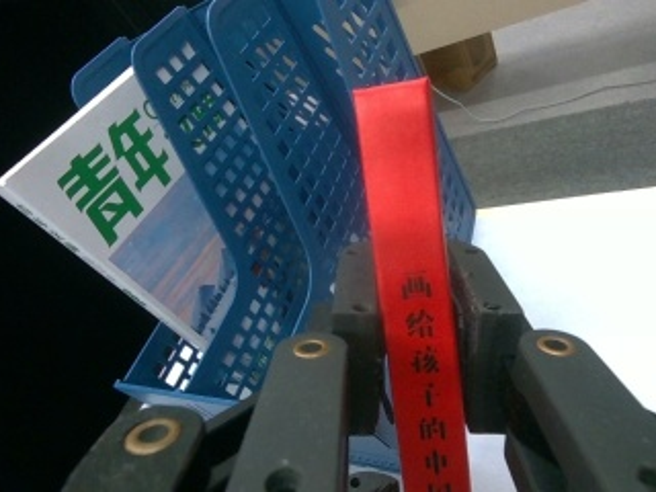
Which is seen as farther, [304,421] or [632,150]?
[632,150]

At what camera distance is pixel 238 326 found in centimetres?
39.4

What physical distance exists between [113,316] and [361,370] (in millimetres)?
1401

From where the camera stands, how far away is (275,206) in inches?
17.57

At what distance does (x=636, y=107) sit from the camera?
1.32 m

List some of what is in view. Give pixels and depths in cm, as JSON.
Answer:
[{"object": "red book", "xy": [411, 339], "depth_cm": 8.0}]

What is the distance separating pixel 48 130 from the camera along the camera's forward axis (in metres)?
1.18

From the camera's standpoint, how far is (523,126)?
1.53m

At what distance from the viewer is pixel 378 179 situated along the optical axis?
7.7 centimetres

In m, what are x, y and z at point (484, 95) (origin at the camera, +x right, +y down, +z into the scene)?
(0.646, -0.620, 1.777)

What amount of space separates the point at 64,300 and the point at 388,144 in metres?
1.34

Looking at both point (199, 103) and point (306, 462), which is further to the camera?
point (199, 103)

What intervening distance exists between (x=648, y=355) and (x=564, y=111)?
1.45 m

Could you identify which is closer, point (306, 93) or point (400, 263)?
point (400, 263)

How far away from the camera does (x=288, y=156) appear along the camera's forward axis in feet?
1.11

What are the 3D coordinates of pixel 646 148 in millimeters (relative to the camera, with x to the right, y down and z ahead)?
(922, -283, 1204)

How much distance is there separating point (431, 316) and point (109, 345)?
1419mm

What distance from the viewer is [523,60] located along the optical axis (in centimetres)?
179.7
